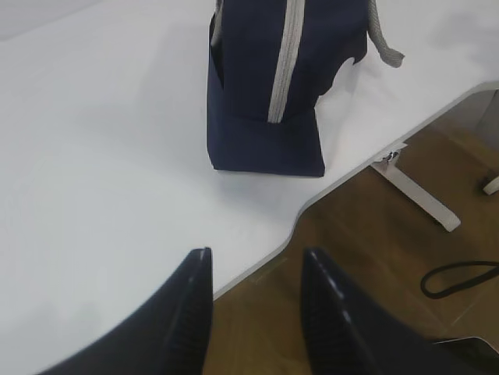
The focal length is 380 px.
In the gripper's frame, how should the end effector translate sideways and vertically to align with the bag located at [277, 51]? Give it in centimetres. The gripper should go 2.1 centimetres right and 5.3 centimetres up.
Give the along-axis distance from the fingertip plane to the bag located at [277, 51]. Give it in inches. Roughly 9.7 inches.
